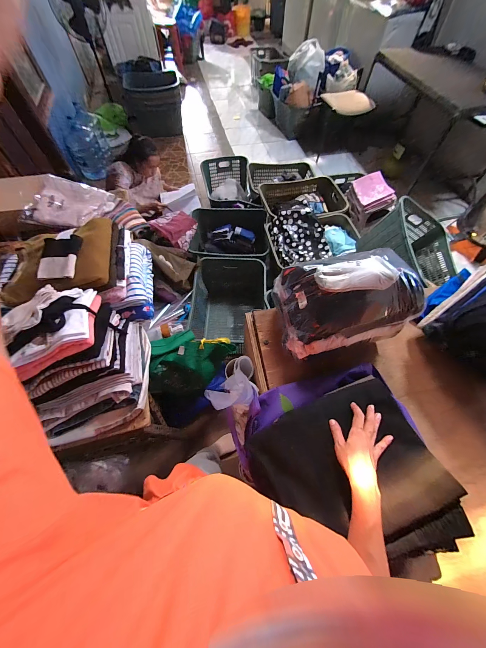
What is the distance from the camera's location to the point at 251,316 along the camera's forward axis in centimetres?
78.2

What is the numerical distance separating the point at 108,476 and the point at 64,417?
412mm

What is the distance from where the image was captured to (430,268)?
137.1cm

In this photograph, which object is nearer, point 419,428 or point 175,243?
point 419,428

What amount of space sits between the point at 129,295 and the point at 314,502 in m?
0.76

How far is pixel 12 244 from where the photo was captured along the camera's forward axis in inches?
39.12

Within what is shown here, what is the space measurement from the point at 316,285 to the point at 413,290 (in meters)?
0.21

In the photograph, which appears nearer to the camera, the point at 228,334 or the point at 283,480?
the point at 283,480

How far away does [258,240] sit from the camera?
183.9 centimetres

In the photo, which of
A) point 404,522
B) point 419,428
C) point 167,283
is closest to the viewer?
point 404,522

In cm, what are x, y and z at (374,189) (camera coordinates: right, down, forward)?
(90.7, -92.5, 168.9)

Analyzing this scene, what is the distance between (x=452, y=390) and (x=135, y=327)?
3.237 feet

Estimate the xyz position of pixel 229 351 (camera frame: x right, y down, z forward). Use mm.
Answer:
(-59, 126, 1113)

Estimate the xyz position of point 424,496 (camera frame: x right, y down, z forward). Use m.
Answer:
(0.308, 0.294, 0.416)

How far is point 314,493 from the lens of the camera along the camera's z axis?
0.45 meters

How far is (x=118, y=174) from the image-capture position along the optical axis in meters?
1.69

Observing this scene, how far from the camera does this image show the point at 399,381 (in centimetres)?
68.0

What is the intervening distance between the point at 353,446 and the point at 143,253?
3.090ft

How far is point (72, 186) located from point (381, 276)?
4.481ft

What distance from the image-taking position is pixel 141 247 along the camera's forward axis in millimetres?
977

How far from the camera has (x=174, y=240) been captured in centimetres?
140.9

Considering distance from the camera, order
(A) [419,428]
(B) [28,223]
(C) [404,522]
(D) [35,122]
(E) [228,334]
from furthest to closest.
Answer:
(D) [35,122] → (E) [228,334] → (B) [28,223] → (A) [419,428] → (C) [404,522]

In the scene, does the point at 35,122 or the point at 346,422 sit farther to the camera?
the point at 35,122
